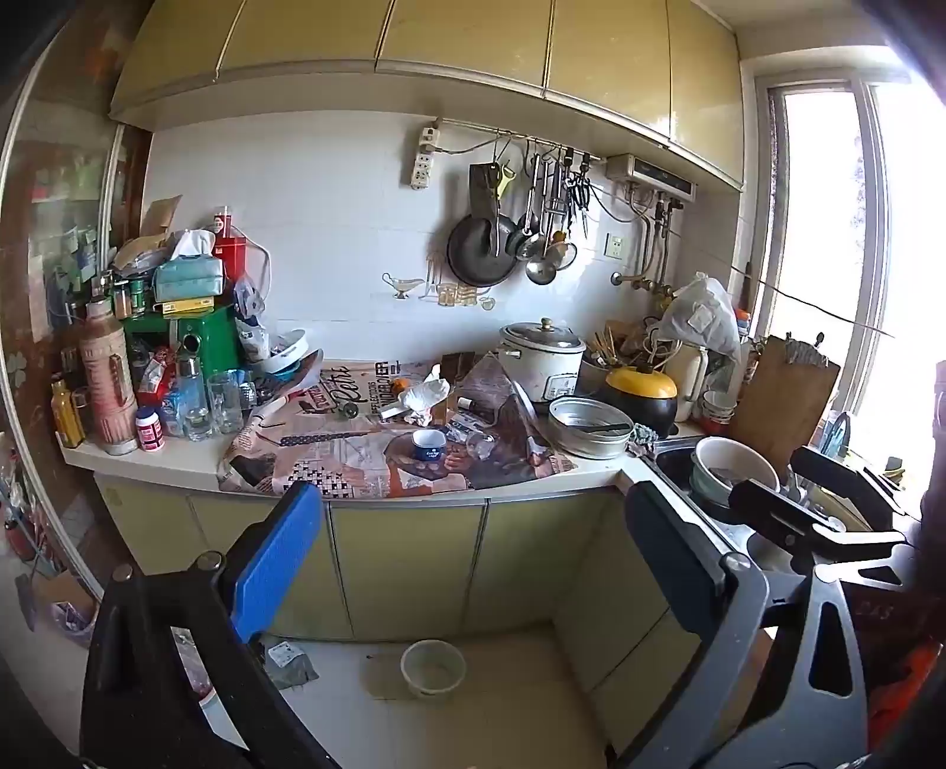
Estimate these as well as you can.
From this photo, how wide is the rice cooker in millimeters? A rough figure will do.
My estimate is 234 millimetres.
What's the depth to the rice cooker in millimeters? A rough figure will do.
I'd say 952 millimetres.
